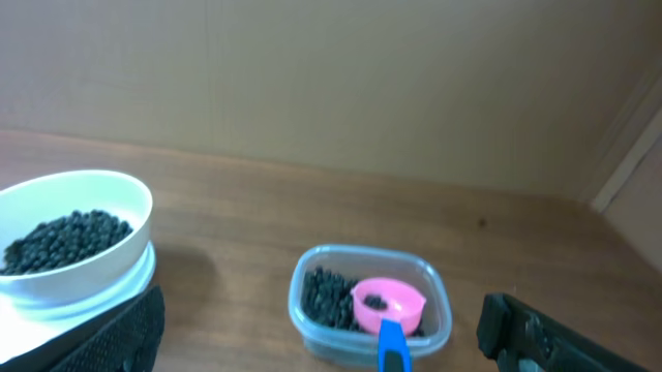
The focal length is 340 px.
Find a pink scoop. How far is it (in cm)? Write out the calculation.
Location: (400, 296)
Edges: (352, 304), (423, 307)
Size in pixels = sqrt((423 - 352)^2 + (307 - 304)^2) = 71 px
Actual size: about 7.4 cm
Distance from the camera = focal length * actual size / size in pixels = 340 * 7.4 / 71 = 35.4 cm
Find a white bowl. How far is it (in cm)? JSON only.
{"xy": [42, 199], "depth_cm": 38.6}
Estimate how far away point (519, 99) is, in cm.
58.3
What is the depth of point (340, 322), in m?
0.35
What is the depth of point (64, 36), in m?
0.57
